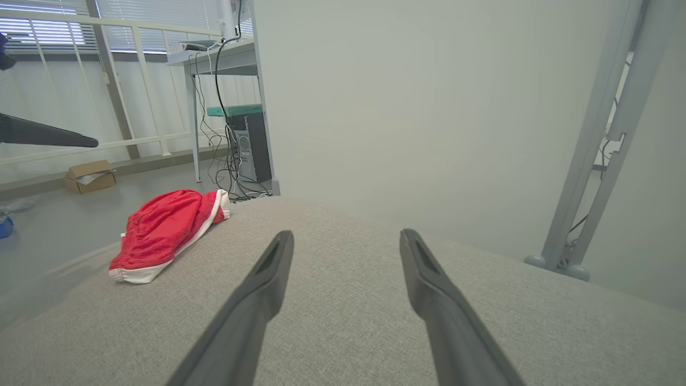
Taking 20 inches as the threshold, is the garment seen at [160, 230] beyond it from the camera? (yes/no)
Answer:
No.
Taking 4 inches as the threshold, is the surface at [469, 293] beyond it from the camera? (yes/no)
Answer:
Yes.
Taking 4.5 inches as the threshold, is the surface at [271, 357] beyond it from the camera? (yes/no)
Answer:
Yes.
Taking 52 inches as the threshold, is the surface at [335, 108] beyond it from the camera? (yes/no)
Answer:
No.
Taking 20 inches as the threshold, is the surface at [344, 298] beyond it from the camera? (yes/no)
Answer:
No.
